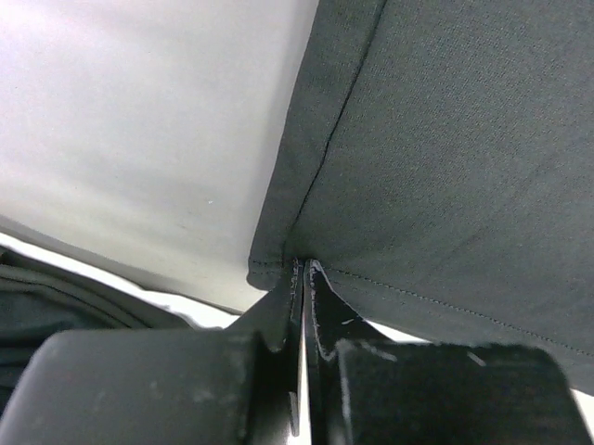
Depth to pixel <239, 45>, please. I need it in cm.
About 9.4 centimeters.

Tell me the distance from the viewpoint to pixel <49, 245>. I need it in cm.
About 19.0 centimeters.

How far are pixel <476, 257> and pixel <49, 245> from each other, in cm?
About 20.6 centimeters.

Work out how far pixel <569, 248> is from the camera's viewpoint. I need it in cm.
About 12.1 centimeters.

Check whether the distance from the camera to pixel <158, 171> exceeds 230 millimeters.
No.

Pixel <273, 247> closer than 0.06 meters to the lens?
No.

